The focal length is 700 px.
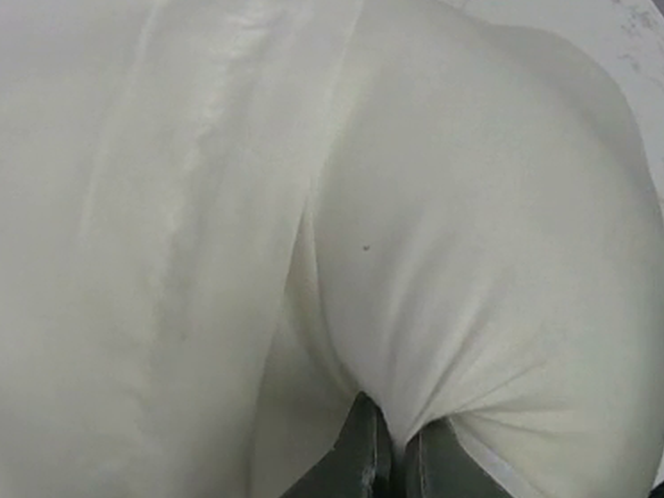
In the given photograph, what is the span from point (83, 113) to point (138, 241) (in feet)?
0.159

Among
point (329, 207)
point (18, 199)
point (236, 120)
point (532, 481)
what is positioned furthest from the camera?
point (18, 199)

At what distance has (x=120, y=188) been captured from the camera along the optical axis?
22.5cm

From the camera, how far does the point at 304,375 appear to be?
17.7cm

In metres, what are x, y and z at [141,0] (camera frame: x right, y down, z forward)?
(-0.060, -0.079, 0.240)

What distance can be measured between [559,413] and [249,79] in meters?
0.130

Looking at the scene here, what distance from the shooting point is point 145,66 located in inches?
9.13

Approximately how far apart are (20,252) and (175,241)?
56mm

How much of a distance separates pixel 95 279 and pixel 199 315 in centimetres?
4.0

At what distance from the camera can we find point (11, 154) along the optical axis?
0.239 metres

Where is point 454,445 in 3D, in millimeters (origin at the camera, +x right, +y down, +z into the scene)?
(19, 31, 106)

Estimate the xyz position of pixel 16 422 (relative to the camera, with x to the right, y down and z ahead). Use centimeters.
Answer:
(-9.8, 5.4, 22.4)

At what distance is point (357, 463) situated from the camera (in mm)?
99

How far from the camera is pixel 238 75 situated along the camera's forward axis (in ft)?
0.703

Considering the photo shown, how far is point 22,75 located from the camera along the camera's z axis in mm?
244

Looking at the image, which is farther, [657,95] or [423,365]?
[657,95]

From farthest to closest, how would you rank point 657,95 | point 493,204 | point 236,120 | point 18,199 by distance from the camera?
point 657,95
point 18,199
point 236,120
point 493,204

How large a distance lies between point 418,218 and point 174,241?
0.273 feet

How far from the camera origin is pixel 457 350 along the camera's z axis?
0.453 ft

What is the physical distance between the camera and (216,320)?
0.654 ft

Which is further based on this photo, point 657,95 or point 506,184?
point 657,95

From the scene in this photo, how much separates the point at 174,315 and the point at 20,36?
0.368ft
